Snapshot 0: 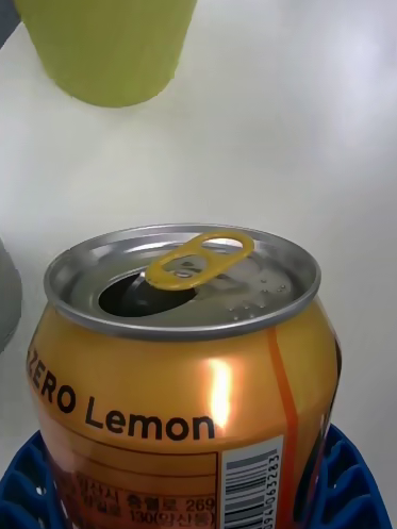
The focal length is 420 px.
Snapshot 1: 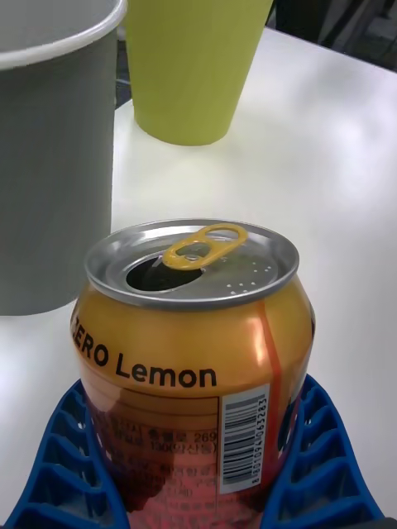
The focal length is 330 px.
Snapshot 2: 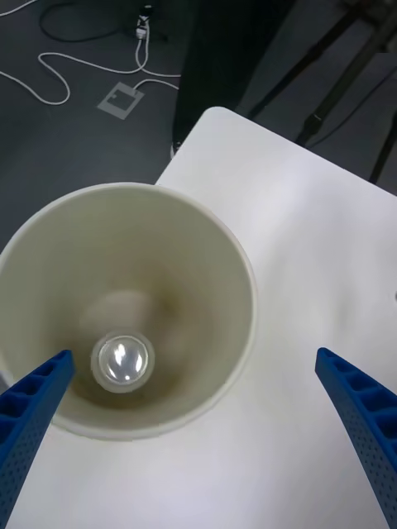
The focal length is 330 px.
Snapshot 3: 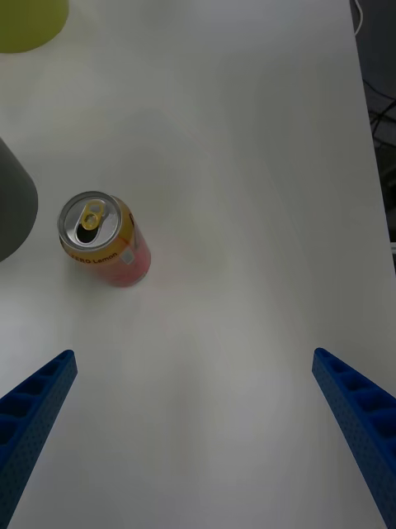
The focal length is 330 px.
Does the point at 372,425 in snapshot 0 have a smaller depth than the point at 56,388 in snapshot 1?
no
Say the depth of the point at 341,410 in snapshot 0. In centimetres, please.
42.5 centimetres
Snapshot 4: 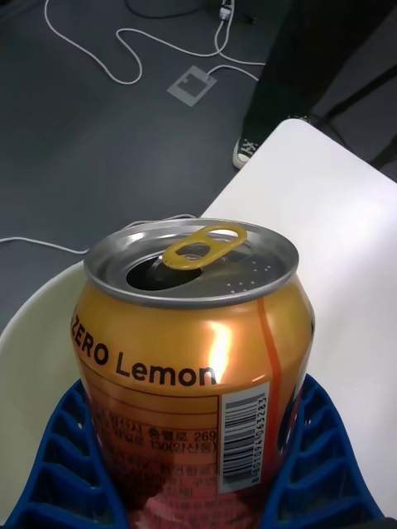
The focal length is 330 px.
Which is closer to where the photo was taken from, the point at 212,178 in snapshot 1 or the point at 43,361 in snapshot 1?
the point at 43,361 in snapshot 1
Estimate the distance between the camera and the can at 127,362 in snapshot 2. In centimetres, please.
40.0 centimetres
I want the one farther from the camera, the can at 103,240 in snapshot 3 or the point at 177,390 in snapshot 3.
the point at 177,390 in snapshot 3
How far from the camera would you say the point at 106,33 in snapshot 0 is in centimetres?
34.5 centimetres
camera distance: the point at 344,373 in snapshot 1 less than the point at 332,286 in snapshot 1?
yes
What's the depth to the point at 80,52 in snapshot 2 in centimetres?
171.5 centimetres
